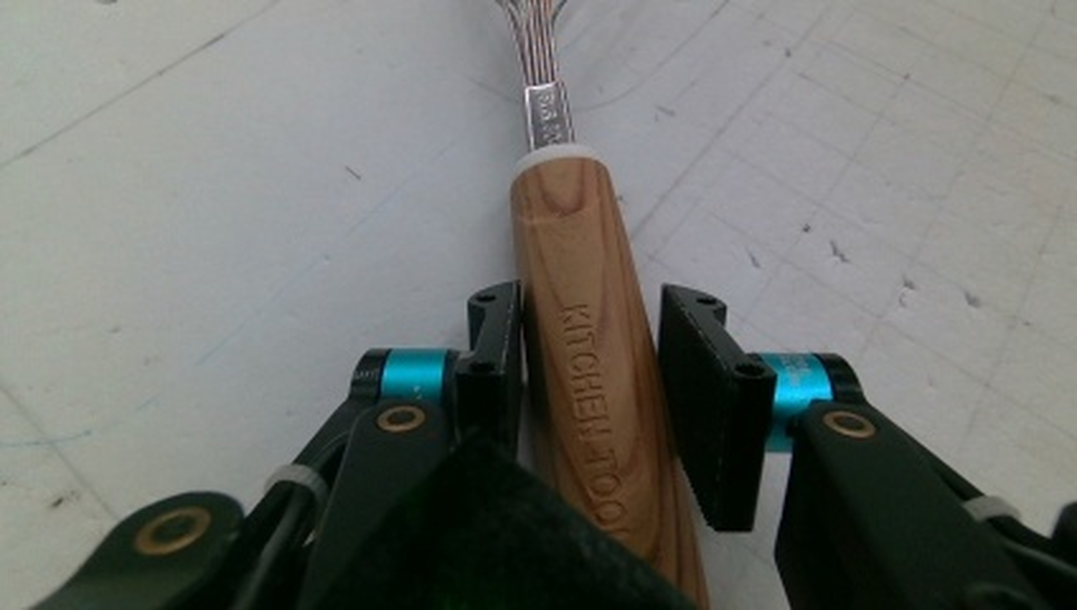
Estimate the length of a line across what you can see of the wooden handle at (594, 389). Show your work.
Actual span ≈ 1.9 cm
Opposite edges: (538, 402), (660, 375)
Span in pixels = √((660 - 538)² + (402 - 375)²) = 125 px
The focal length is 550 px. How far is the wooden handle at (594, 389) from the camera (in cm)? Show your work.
Distance from the camera = focal length × actual span / span in pixels = 550 × 1.9 / 125 = 8.4 cm
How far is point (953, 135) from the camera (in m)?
0.148
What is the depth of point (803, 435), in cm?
6.7
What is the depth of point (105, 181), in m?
0.129
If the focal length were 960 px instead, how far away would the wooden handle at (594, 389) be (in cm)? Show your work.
Distance from the camera = focal length × actual span / span in pixels = 960 × 1.9 / 125 = 14.6 cm
